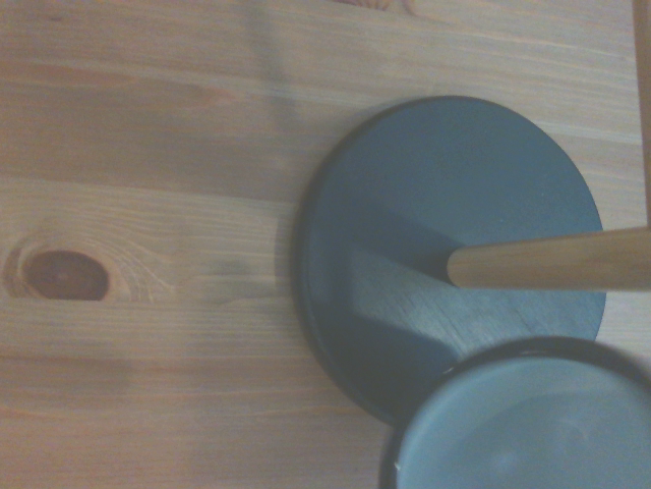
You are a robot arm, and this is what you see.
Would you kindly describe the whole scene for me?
The camera looks down at a pale wooden surface with visible grain and a dark knot on the left. A dark, flat disc rests on it towards the right, with a light wooden rod extending from near its middle to the right edge. At the bottom right, a rounded object with a dark rim and a pale blue-grey interior is partly in view.
closer one? the point at (582, 239) / the point at (440, 263)
Tell me briefly.
Should be the point at (582, 239).
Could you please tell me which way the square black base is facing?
The black base is actually round rather than square, so it has no obvious facing direction.
how far is the point at (581, 282) from the point at (360, 406) in real life
In centimeters, please. Tell me briefly.
I'd say 12.9 centimeters.
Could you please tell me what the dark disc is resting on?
The dark disc is resting on a wooden surface.
The point at (549, 260) and the point at (440, 263): distance? In centimeters, please. Tell me briefly.
My estimate is 8.7 centimeters.
The point at (549, 260): less than 27 centimeters from camera? Write 1 for yes and 0 for no.
1
